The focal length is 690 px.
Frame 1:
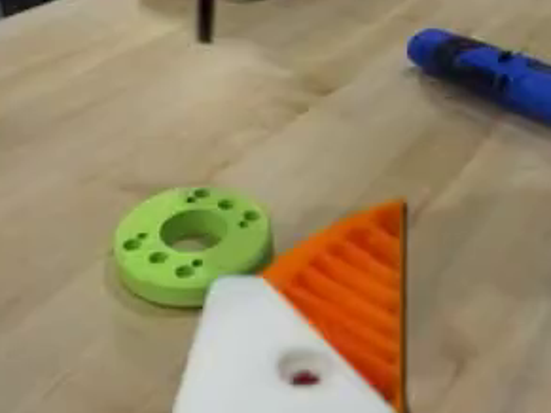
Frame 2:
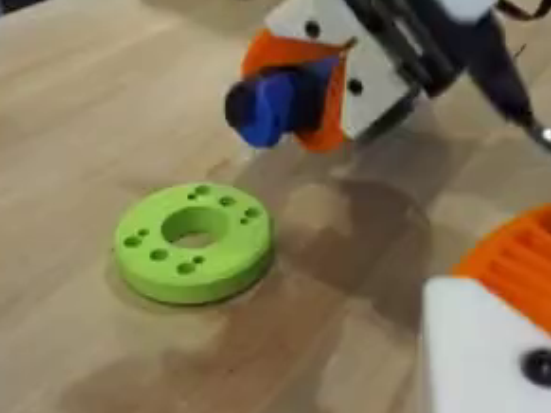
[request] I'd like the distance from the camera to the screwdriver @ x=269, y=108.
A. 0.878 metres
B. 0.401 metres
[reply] B
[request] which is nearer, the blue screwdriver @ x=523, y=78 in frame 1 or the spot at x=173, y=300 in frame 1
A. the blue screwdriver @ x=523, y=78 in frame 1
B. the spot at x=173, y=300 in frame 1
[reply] B
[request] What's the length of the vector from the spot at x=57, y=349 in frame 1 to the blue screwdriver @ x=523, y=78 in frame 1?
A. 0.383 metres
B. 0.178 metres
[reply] A
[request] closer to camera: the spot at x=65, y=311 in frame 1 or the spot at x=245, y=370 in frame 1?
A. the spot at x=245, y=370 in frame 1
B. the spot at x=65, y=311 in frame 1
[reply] A
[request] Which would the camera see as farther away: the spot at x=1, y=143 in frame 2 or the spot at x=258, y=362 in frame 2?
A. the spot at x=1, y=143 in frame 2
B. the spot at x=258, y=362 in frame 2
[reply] A
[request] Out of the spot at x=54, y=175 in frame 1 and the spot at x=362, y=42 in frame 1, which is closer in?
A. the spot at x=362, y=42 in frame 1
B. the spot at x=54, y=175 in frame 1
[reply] B
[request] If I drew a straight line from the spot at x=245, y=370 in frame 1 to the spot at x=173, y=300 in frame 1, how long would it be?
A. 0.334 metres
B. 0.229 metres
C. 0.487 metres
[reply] B
